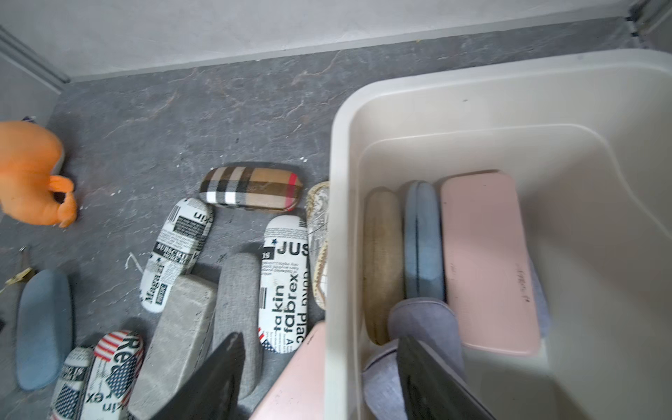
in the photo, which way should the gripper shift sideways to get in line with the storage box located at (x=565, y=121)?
right

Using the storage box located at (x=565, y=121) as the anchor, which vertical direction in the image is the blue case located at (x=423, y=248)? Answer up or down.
down

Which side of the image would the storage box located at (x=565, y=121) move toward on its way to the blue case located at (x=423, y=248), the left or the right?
left

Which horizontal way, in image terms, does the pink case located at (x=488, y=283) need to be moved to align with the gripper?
left

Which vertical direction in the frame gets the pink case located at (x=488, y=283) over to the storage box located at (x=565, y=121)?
up

